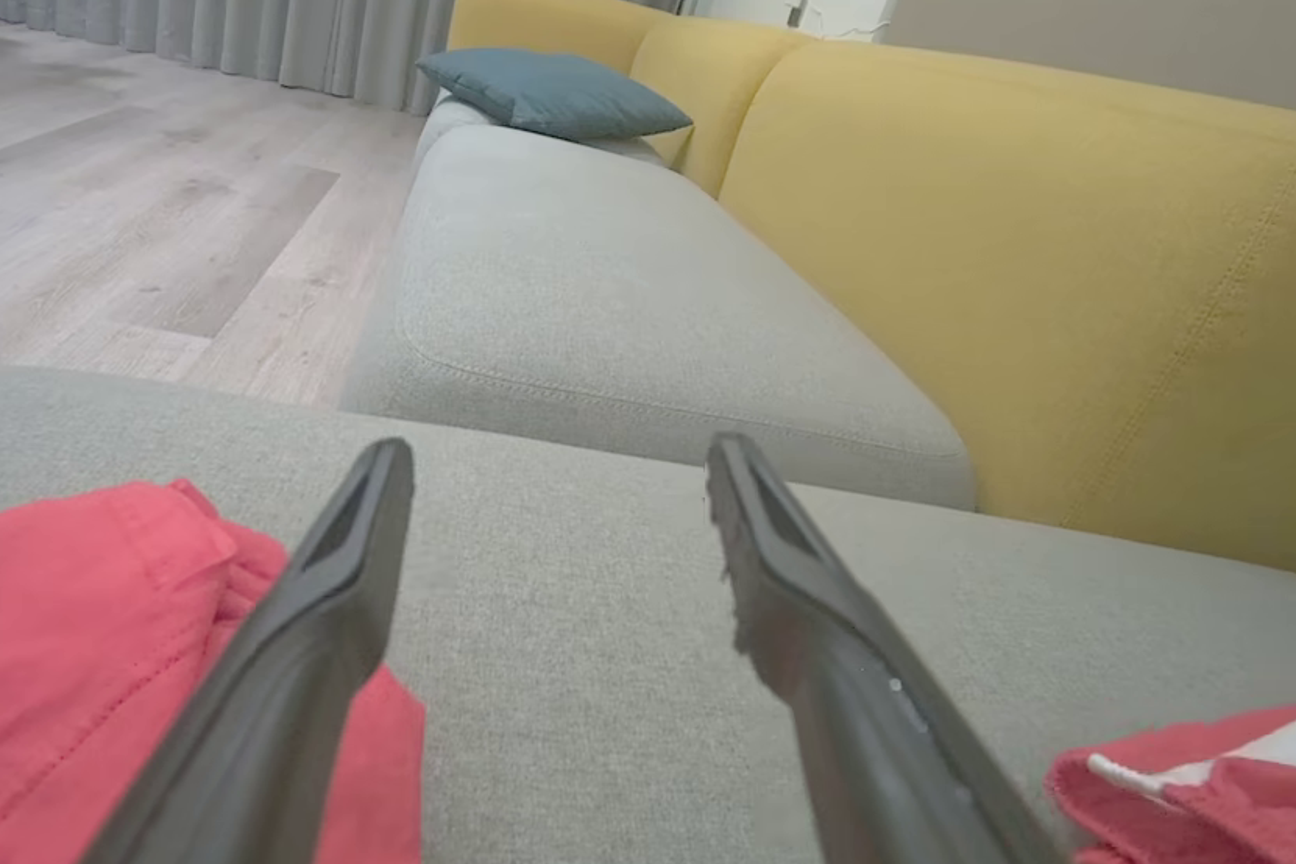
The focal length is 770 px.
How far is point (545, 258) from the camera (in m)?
0.764
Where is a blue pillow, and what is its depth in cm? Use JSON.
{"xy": [551, 92], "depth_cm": 160.4}
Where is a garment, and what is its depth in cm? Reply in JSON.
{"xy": [1285, 786], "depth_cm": 23.1}
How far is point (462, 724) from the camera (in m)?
0.246
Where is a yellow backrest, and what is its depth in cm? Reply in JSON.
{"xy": [1168, 276], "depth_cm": 58.9}
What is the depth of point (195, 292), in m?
1.339
